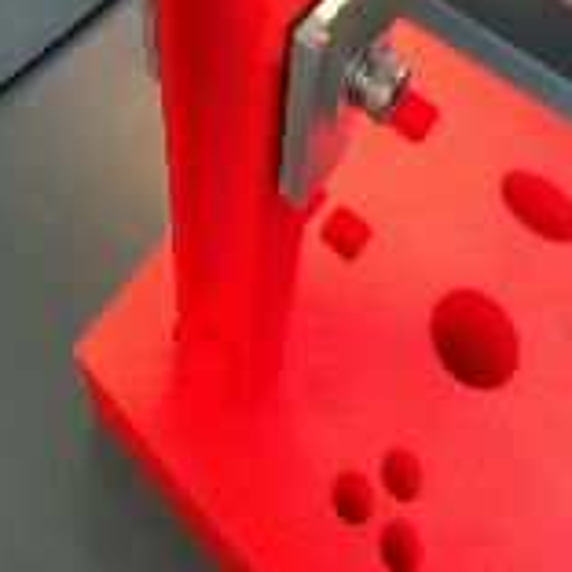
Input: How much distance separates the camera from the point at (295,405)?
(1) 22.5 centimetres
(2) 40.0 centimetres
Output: 1
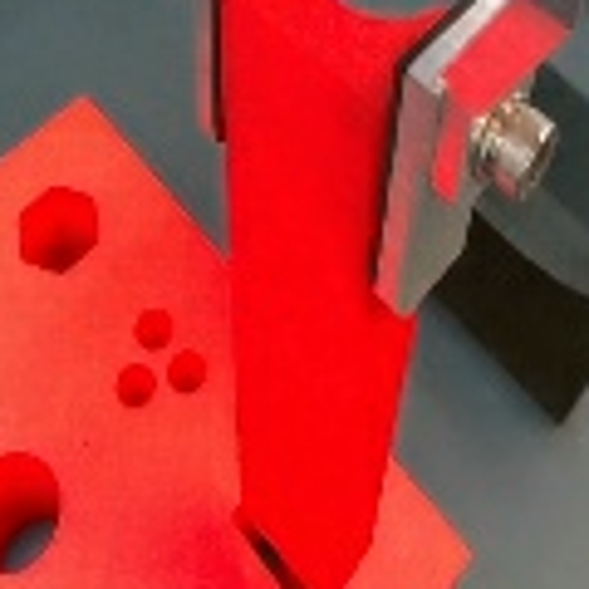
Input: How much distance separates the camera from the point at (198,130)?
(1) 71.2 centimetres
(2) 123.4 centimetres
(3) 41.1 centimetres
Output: 3
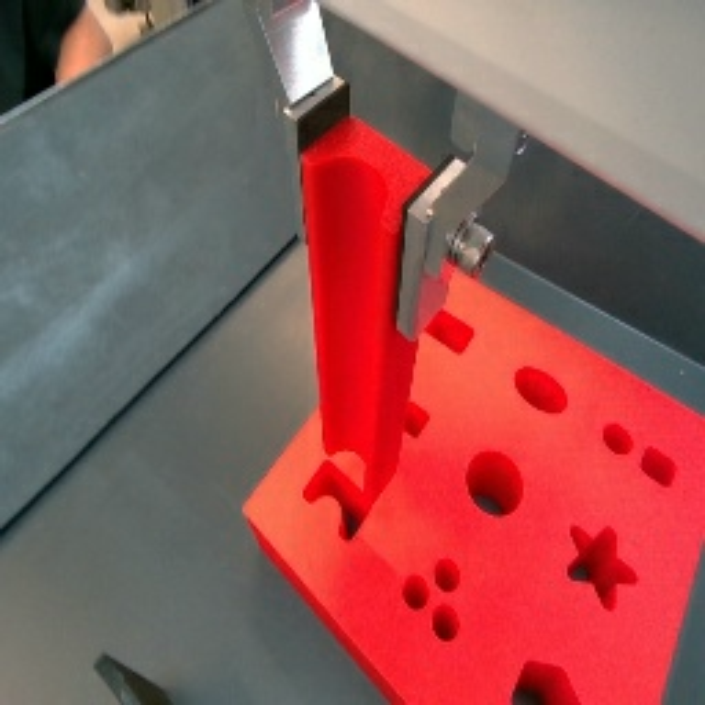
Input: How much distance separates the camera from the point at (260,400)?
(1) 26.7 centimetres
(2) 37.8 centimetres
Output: 2
